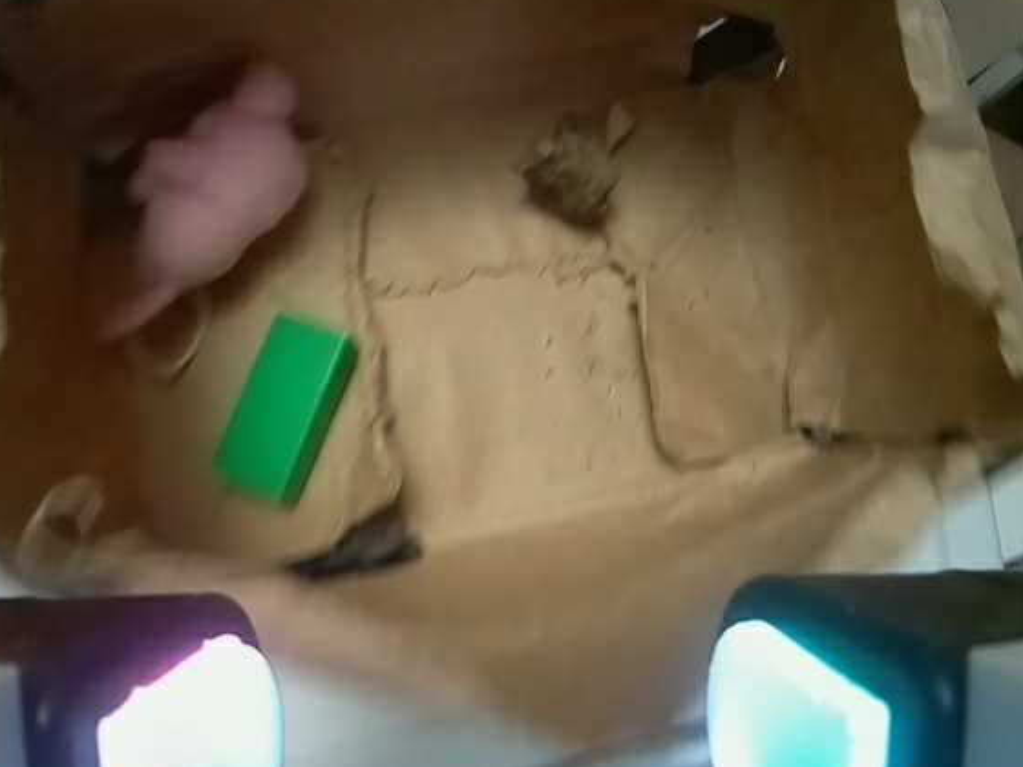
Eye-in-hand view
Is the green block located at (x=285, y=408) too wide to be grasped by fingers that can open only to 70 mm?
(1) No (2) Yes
1
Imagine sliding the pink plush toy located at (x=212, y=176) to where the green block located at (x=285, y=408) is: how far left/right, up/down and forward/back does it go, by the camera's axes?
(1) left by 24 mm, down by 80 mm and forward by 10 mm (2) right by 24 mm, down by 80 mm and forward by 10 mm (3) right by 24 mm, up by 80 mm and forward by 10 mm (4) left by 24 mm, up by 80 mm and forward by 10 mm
2
